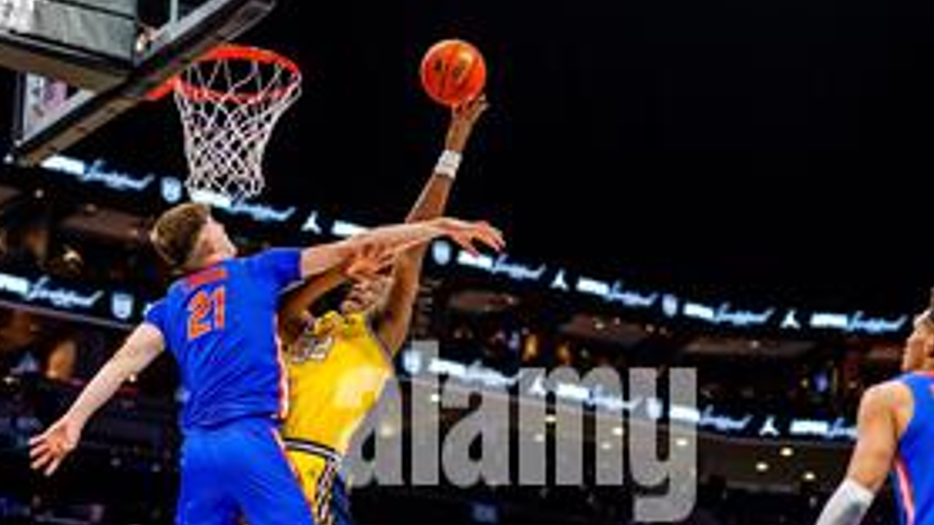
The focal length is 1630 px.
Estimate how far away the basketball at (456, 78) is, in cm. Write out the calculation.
Endpoints: (452, 38), (452, 109)
True size ≈ 32.5 cm
Size in pixels = 109 − 38 = 71 px
Depth = focal length × true size ÷ size in pixels = 1630 × 32.5 ÷ 71 = 746.1 cm
